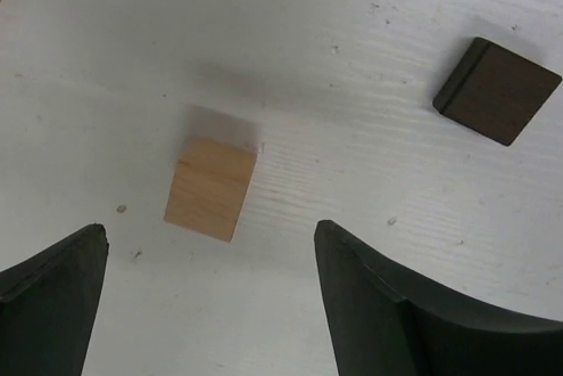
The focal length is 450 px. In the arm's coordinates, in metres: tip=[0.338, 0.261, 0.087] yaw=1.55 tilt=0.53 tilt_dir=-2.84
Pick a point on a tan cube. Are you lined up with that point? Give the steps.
Tan cube: pixel (210, 188)
Going straight down, the gripper lands at: (227, 191)
Gap right in the image ~ -0.007 m
Gap up in the image ~ 0.001 m
Image right, in the arm's axes = (cos(yaw), sin(yaw)) = (cos(1.55), sin(1.55)) = (0.021, 1.000)
Image up, in the arm's axes = (-sin(yaw), cos(yaw)) = (-1.000, 0.021)
Move = gap right * image right + gap up * image up = -0.007 * (0.021, 1.000) + 0.001 * (-1.000, 0.021) = (-0.001, -0.007) m
Goal = tip + move = (0.338, 0.261) + (-0.001, -0.007) = (0.337, 0.254) m
Length of the move = sqrt((-0.001)**2 + (-0.007)**2) = 0.007 m
Lined up (within 0.02 m)? 0.007 < 0.02, so yes
